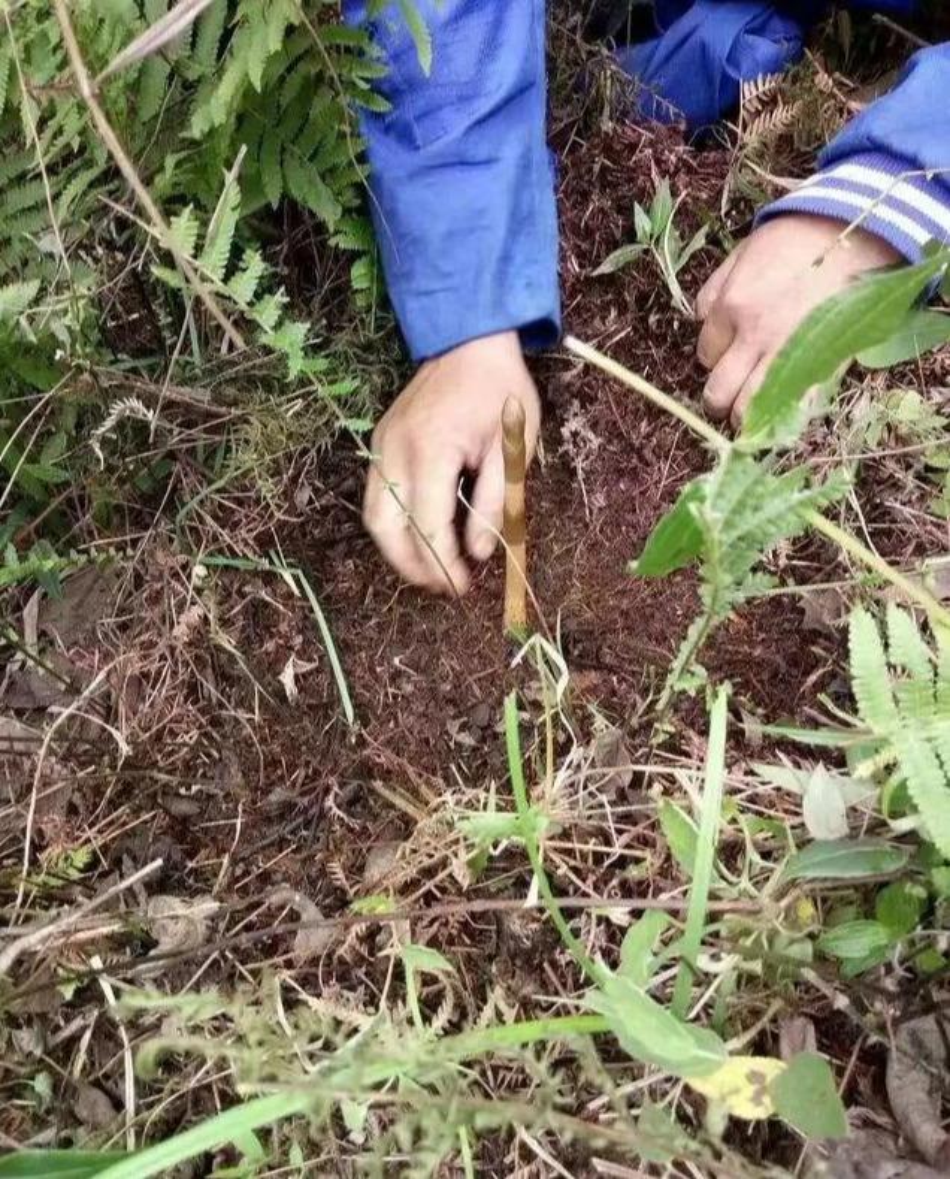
[request] The serrated leaf at pixel x=831, y=347 vs the spot at x=108, y=301: is the first one farther from the camera?
A: Yes
B: No
[reply] B
[request] If I'm looking through this camera, how far away is the wooden stake in soil at pixel x=514, y=517?
A: 37 inches
B: 74 inches
C: 19 inches
[reply] A
[request] What's the distance between the wooden stake in soil at pixel x=514, y=517 and the serrated leaf at pixel x=831, y=347?
A: 20 inches
B: 6 inches
C: 11 inches
[reply] C
